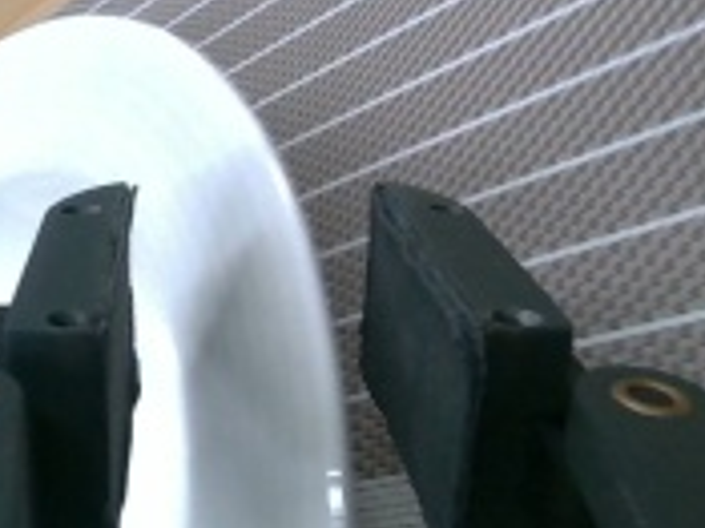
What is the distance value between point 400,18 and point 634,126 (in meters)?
0.050

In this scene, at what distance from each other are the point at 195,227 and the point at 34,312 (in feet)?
0.141

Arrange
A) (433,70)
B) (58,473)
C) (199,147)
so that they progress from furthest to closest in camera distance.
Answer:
(433,70) → (199,147) → (58,473)

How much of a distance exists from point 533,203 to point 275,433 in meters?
0.057

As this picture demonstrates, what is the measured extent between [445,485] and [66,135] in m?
0.113

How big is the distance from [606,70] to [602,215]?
2.2cm

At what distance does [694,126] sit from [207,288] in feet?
0.210

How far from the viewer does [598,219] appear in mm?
122

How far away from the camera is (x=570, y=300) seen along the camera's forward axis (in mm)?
120

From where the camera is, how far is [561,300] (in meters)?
0.121

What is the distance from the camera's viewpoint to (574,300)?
12.0 cm

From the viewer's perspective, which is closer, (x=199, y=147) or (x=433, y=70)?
(x=199, y=147)

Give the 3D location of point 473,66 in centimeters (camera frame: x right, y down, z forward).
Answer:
(1.8, -3.1, 14.3)

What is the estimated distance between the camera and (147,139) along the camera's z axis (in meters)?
0.139

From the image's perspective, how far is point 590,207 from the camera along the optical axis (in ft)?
0.403

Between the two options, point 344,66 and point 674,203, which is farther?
point 344,66

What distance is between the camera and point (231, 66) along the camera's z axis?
183 mm

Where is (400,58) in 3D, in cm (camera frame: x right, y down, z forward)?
(0.8, -3.5, 15.3)

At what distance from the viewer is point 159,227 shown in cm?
13.1

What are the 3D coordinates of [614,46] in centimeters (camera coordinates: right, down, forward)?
(3.5, -3.0, 12.9)

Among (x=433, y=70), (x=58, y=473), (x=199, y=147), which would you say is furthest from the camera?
(x=433, y=70)

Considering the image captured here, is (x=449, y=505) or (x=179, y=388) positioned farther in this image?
(x=179, y=388)

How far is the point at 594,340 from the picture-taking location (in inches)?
4.59
